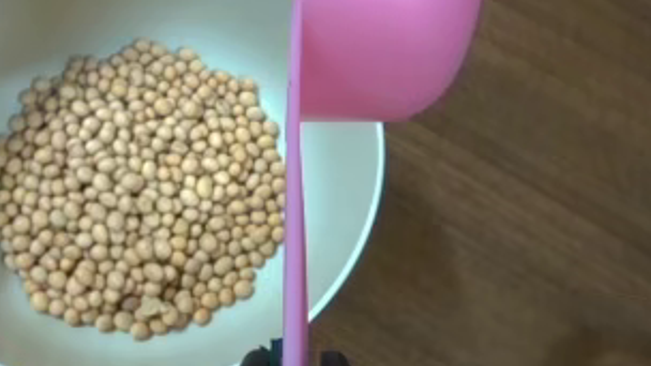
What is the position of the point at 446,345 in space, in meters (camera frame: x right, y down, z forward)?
(0.055, 0.074, 0.329)

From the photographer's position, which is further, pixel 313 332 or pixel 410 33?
pixel 313 332

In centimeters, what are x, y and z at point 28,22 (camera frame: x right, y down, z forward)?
(-11.6, -6.3, 26.3)

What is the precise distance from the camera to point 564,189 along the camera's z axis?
1.187 ft

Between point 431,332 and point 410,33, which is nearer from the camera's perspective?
point 410,33

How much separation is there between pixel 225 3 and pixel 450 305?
0.174m

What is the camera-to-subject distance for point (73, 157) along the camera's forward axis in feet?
0.860

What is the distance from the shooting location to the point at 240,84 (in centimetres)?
29.8

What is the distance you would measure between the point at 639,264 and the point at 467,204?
0.091 metres

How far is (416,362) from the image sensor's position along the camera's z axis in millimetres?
324

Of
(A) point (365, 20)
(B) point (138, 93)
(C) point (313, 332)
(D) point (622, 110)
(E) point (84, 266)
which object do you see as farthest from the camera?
(D) point (622, 110)

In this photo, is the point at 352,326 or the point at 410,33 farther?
the point at 352,326

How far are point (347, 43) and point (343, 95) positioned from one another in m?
0.012

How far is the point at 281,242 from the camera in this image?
11.14 inches

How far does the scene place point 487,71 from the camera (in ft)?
1.236

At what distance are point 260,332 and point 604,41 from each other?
269 mm

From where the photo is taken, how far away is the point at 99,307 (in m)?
0.262

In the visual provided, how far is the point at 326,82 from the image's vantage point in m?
0.126

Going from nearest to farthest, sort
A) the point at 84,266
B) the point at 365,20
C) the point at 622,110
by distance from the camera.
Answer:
the point at 365,20
the point at 84,266
the point at 622,110

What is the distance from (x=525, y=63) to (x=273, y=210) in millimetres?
180

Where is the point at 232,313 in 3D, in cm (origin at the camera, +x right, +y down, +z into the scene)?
(-3.6, 4.9, 26.9)

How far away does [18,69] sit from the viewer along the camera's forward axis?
271 millimetres

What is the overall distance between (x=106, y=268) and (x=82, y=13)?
10.3 cm
